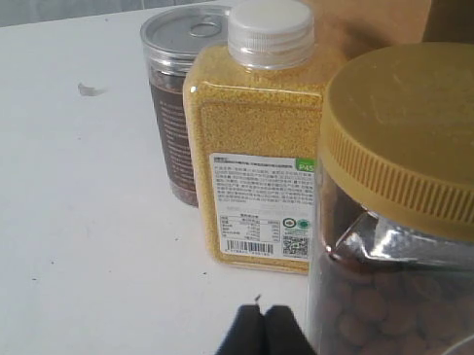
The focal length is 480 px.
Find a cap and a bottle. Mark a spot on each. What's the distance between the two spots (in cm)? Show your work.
Cap: at (272, 31), depth: about 20.6 cm
Bottle: at (254, 89), depth: about 21.8 cm
Difference in the image plane: about 2.3 cm
Depth difference = 21.8 - 20.6 = 1.2 cm
Distance = sqrt(difference in the image plane^2 + depth difference^2) = sqrt(2.3^2 + 1.2^2) = 2.6 cm
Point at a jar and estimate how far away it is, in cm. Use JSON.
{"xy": [440, 297], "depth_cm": 15.5}
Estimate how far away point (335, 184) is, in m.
0.151
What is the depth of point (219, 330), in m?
0.275
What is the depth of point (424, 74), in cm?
16.8
